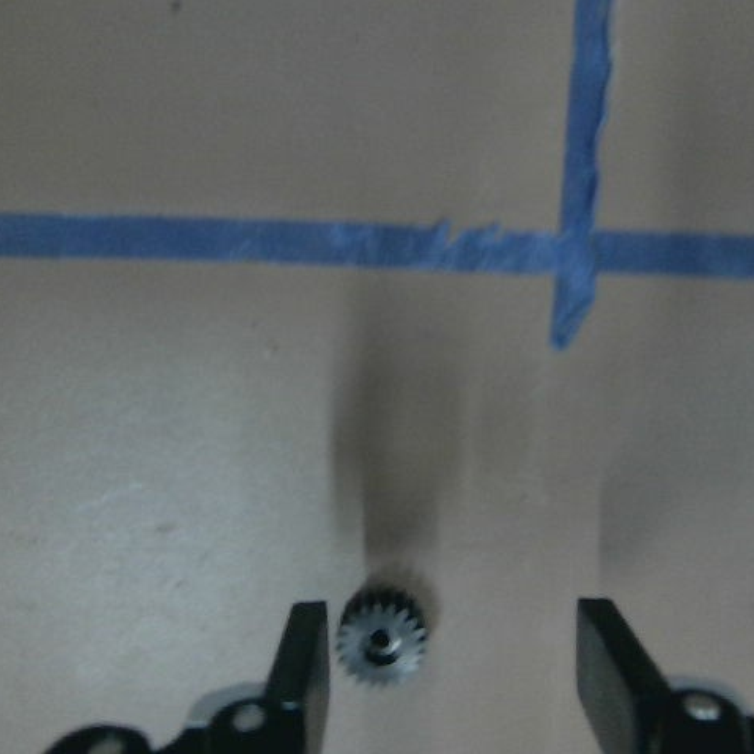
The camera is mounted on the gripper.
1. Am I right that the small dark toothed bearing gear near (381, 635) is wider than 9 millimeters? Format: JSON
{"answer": true}
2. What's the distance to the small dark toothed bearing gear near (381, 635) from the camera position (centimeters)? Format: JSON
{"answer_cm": 18}
